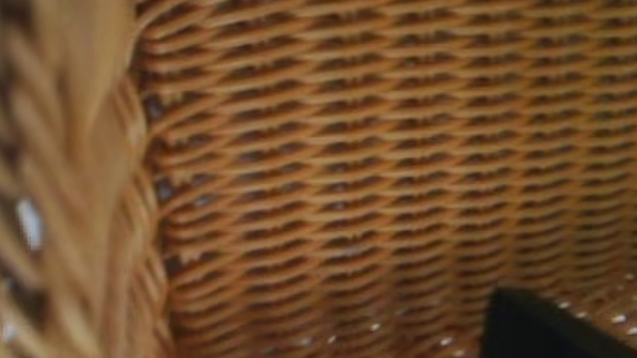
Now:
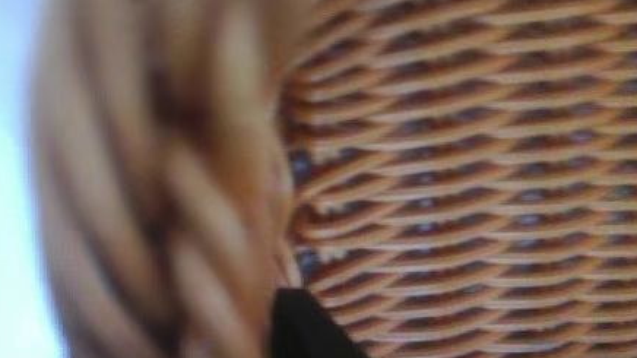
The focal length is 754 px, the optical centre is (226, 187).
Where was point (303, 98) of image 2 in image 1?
[151, 52]
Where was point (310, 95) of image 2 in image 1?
[157, 49]
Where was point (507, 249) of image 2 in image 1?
[320, 171]
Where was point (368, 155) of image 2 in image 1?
[206, 97]
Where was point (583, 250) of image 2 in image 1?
[378, 171]
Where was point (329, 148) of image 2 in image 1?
[174, 91]
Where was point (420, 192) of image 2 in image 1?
[247, 126]
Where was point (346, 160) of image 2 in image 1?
[189, 101]
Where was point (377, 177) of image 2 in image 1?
[214, 115]
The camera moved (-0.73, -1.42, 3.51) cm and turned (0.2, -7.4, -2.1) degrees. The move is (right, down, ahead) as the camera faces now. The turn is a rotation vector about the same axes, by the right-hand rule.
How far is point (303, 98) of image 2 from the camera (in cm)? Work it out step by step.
Same point in image 1: (151, 52)
Lens distortion: small
With the camera's turn undone = (151, 52) rotated by (-0.2, 7.4, 2.1) degrees = (254, 54)
Disparity in x = 254 - 303 = -49 px
Pixels from centre = 254 - 226 = 28 px
Depth = (focal length * move right - pixels from centre * move ahead) / disparity = (754 * (-0.73) - 28 * 3.51) / (-49) = (-550.42 - 98.28) / (-49) = -648.7 / (-49) = 13.2 cm
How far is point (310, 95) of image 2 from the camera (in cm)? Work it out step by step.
Same point in image 1: (157, 49)
Lens distortion: small
With the camera's turn undone = (157, 49) rotated by (-0.2, 7.4, 2.1) degrees = (260, 51)
Disparity in x = 260 - 310 = -50 px
Pixels from centre = 260 - 226 = 34 px
Depth = (focal length * move right - pixels from centre * move ahead) / disparity = (754 * (-0.73) - 34 * 3.51) / (-50) = (-550.42 - 119.34) / (-50) = -669.76 / (-50) = 13.4 cm
